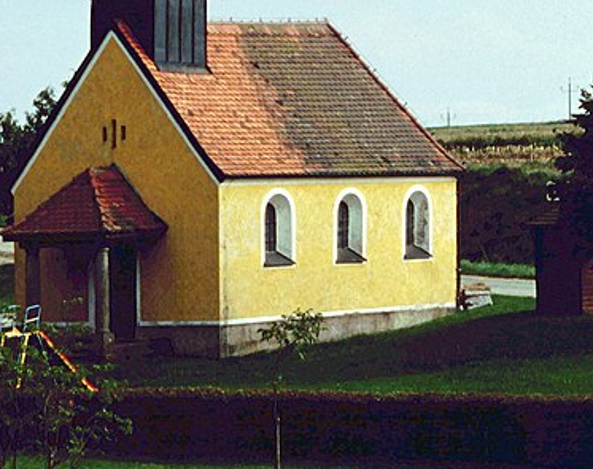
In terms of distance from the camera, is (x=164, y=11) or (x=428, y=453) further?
(x=164, y=11)

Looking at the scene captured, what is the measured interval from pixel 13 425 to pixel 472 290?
34431mm

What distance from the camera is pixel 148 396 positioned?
3968cm

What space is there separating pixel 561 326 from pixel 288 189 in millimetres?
8164

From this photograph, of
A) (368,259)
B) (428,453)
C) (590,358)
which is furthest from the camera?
(368,259)

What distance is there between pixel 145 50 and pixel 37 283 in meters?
6.96

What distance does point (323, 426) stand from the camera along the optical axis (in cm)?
3883

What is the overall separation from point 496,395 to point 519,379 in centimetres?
526

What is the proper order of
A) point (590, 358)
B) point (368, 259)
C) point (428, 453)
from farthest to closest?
point (368, 259)
point (590, 358)
point (428, 453)

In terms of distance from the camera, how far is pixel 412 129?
56935mm

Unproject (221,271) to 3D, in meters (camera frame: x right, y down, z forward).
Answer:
(-1.91, 0.93, 50.97)

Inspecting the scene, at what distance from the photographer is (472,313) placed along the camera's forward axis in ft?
183

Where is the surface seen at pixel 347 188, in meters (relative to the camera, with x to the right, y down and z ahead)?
(1.37, -1.24, 53.90)

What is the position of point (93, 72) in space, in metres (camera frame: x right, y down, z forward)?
(-5.50, -4.38, 53.61)

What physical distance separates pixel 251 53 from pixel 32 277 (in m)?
8.89

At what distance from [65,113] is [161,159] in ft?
12.9

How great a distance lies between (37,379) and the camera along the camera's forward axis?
29.4 m

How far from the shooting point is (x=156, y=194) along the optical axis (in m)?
52.2

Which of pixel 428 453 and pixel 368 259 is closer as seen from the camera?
pixel 428 453

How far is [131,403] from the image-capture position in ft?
131

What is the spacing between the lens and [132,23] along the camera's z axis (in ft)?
174

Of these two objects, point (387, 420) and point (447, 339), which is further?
point (447, 339)

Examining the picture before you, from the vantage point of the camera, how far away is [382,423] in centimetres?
3854
